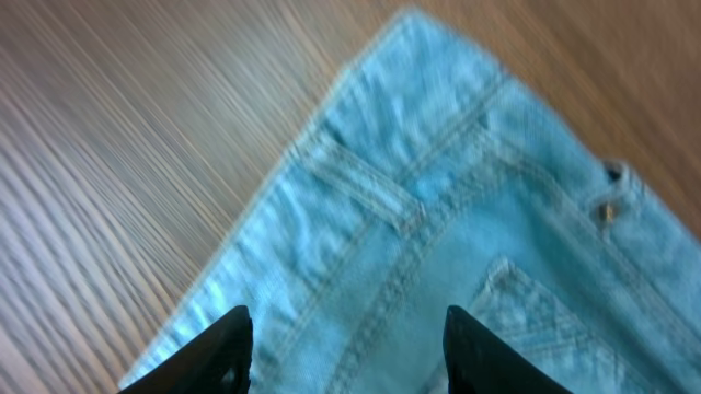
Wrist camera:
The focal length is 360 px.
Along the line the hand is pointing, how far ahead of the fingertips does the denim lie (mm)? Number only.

95

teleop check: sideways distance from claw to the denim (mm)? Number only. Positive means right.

+39

